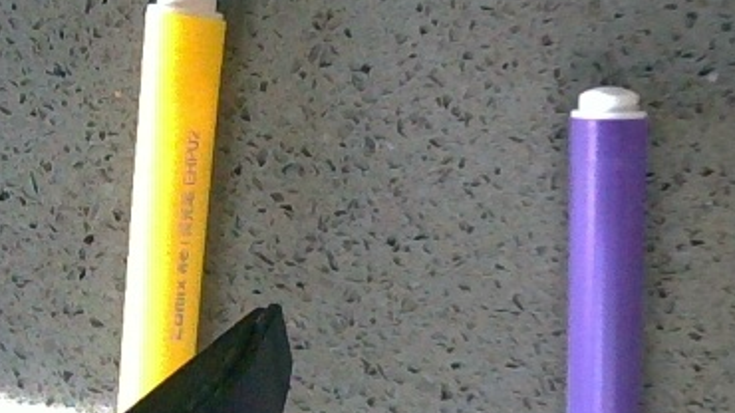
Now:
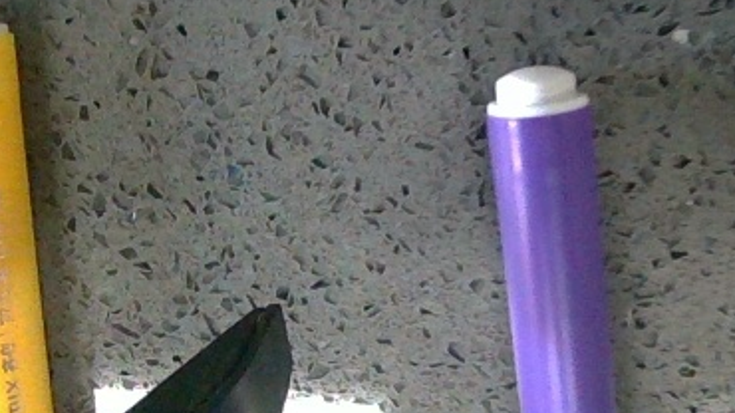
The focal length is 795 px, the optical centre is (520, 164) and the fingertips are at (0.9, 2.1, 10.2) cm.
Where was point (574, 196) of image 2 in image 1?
[630, 181]
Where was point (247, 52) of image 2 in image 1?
[394, 55]
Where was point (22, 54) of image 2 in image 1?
[227, 37]
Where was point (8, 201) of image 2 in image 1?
[202, 144]
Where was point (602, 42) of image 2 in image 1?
[657, 76]
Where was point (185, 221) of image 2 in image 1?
[326, 176]
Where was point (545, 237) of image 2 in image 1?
[605, 210]
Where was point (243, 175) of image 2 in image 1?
[375, 146]
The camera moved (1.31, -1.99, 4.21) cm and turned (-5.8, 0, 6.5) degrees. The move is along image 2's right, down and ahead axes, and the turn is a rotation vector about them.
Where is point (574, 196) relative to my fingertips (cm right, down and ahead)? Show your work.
In image 1: (630, 181)
Lens distortion: small
With the camera's turn undone = (630, 181) rotated by (5.8, 0, -6.5) degrees = (627, 88)
Disparity in y = 88 - 196 = -108 px
Pixels from centre = 88 - 164 = -76 px
Depth = (focal length * move down - pixels from centre * move ahead) / disparity = (795 * (-1.99) - (-76) * 4.21) / (-108) = (-1582.05 - (-319.96)) / (-108) = -1262.09 / (-108) = 11.7 cm
Right of the camera = (x - centre x) * depth / focal length = (574 - 520) * 11.7 / 795 = 0.8 cm
Down from the camera = (y - centre y) * depth / focal length = (196 - 164) * 11.7 / 795 = 0.5 cm
From the fingertips = (right, down, depth) - fingertips = (0.8, 0.5, 11.7) - (0.9, 2.1, 10.2) = (-0.1, -1.6, 1.5) cm
Between the fingers? no
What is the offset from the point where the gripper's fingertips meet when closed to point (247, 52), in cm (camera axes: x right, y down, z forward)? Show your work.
In image 1: (394, 55)
Lens distortion: small
With the camera's turn undone = (394, 55) rotated by (5.8, 0, -6.5) degrees = (375, -13)
Disparity in x = 375 - 247 = 128 px
Pixels from centre = 375 - 520 = -145 px
Depth = (focal length * move right - pixels from centre * move ahead) / disparity = (795 * 1.31 - (-145) * 4.21) / 128 = (1041.45 - (-610.45)) / 128 = 1651.9 / 128 = 12.9 cm
Right of the camera = (x - centre x) * depth / focal length = (247 - 520) * 12.9 / 795 = -4.4 cm
Down from the camera = (y - centre y) * depth / focal length = (52 - 164) * 12.9 / 795 = -1.8 cm
From the fingertips = (right, down, depth) - fingertips = (-4.4, -1.8, 12.9) - (0.9, 2.1, 10.2) = (-5.3, -3.9, 2.7) cm
Between the fingers? no
